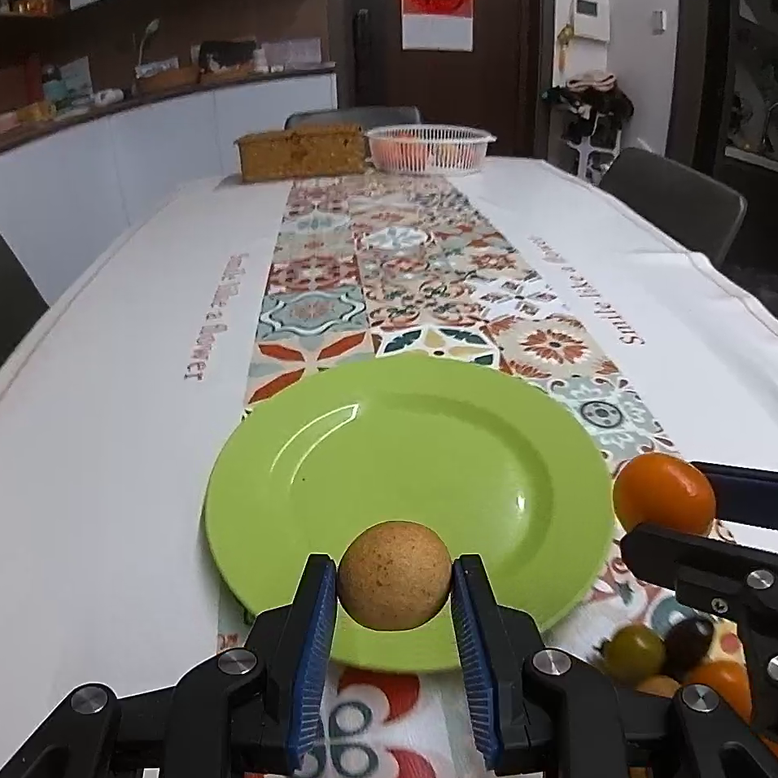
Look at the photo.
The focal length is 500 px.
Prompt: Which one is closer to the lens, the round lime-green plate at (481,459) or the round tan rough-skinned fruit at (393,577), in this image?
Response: round tan rough-skinned fruit

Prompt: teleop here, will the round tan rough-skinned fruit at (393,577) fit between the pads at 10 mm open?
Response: no

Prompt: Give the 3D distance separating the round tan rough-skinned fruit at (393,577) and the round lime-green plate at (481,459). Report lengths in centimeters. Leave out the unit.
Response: 18.8

